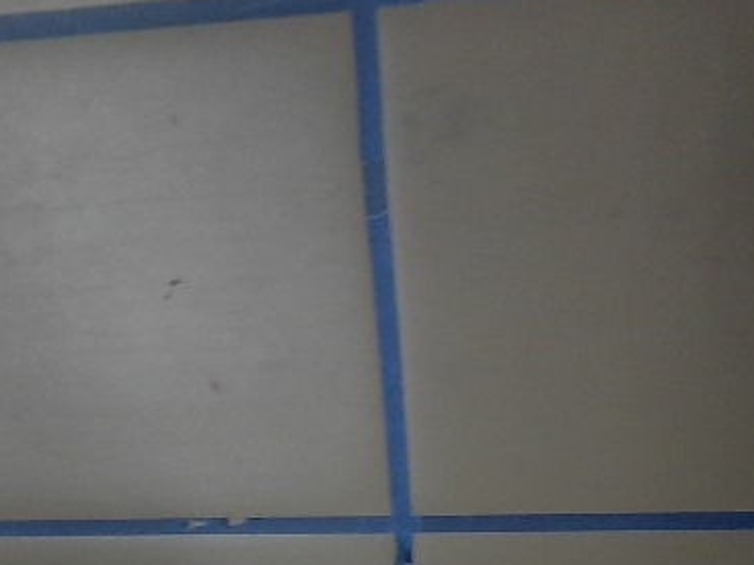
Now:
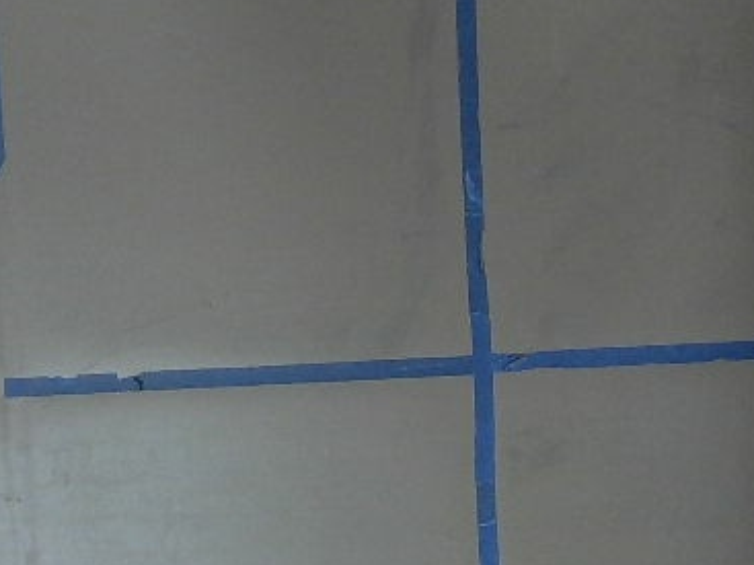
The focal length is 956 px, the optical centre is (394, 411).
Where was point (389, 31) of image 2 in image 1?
out of view
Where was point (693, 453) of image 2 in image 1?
[648, 117]
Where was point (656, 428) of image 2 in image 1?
[599, 83]
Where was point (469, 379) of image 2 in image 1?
[345, 16]
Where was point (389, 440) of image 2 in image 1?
[247, 107]
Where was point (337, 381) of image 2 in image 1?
[172, 26]
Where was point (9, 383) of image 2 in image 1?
out of view
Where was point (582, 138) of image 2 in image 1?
out of view
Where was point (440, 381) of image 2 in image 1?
[307, 21]
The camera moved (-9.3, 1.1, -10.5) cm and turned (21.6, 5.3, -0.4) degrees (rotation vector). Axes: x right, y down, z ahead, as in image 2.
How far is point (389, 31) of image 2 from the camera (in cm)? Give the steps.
Same point in image 1: out of view, so can't triangulate
Depth ≈ 48.1 cm
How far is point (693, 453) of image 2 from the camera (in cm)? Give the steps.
Same point in image 1: (648, 117)
Lens distortion: small
Corrected for the turn = (648, 117) rotated by (-21.6, -5.3, 0.4) degrees = (547, 490)
Parallax in x = 547 - 693 = -146 px
Pixels from centre = 547 - 394 = 153 px
Depth = (focal length * move right - pixels from centre * move ahead) / parallax = (956 * (-9.3) - 153 * (-10.5)) / (-146) = (-8890.8 - (-1606.5)) / (-146) = -7284.3 / (-146) = 49.9 cm
